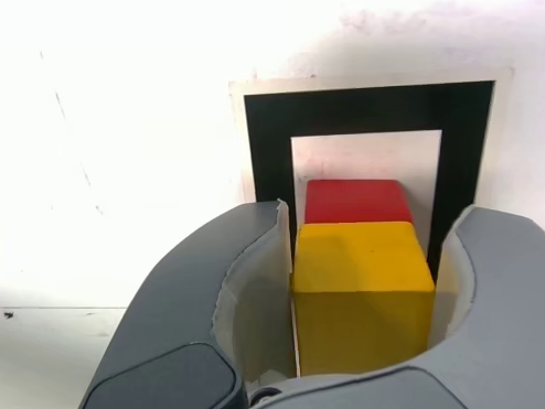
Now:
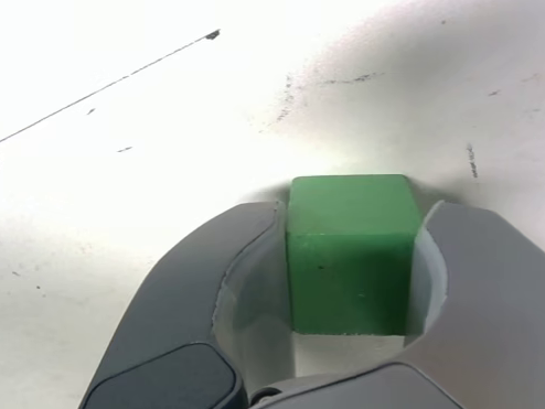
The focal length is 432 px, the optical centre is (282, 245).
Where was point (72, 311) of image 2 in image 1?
[27, 396]
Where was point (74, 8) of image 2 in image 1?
[100, 273]
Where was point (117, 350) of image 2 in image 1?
on the gripper
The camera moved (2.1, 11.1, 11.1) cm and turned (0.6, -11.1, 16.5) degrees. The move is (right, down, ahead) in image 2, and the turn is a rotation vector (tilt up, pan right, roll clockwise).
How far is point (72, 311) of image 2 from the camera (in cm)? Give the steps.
In image 1: (27, 396)
Lens distortion: small
Corrected for the turn = (27, 396) rotated by (-0.6, 11.1, -16.5) degrees = (176, 439)
Shift in y = 439 - 311 = 128 px
Pixels from centre = 439 - 245 = 194 px
Depth = (focal length * move down - pixels from centre * move ahead) / shift = (432 * 11.1 - 194 * 11.1) / 128 = (4795.2 - 2153.4) / 128 = 2641.8 / 128 = 20.6 cm
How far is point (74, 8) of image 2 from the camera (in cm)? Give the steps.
In image 1: (100, 273)
Lens distortion: small
Corrected for the turn = (100, 273) rotated by (-0.6, 11.1, -16.5) degrees = (206, 312)
Shift in y = 312 - 8 = 304 px
Pixels from centre = 312 - 245 = 67 px
Depth = (focal length * move down - pixels from centre * move ahead) / shift = (432 * 11.1 - 67 * 11.1) / 304 = (4795.2 - 743.7) / 304 = 4051.5 / 304 = 13.3 cm
